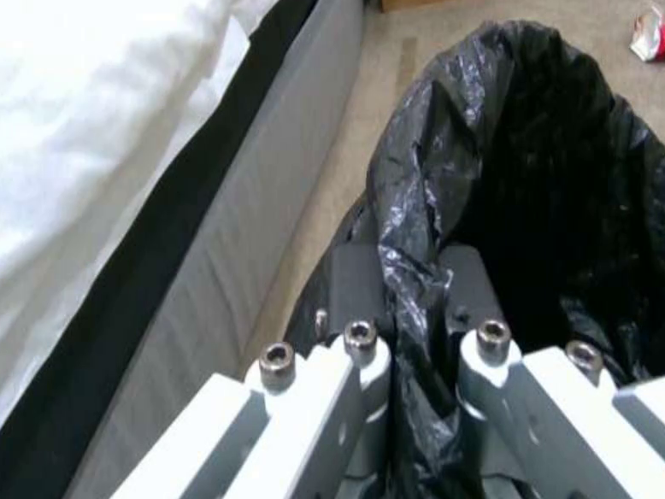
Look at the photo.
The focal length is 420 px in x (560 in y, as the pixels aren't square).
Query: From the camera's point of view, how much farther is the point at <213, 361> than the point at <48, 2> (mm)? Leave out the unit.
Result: 269
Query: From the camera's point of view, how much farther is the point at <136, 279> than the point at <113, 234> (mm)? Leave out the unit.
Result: 60
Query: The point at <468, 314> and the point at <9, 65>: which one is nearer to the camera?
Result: point at <468, 314>
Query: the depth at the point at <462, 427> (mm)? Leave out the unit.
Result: 94
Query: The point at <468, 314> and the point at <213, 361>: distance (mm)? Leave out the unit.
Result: 487
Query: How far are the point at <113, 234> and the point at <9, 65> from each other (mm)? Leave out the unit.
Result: 122
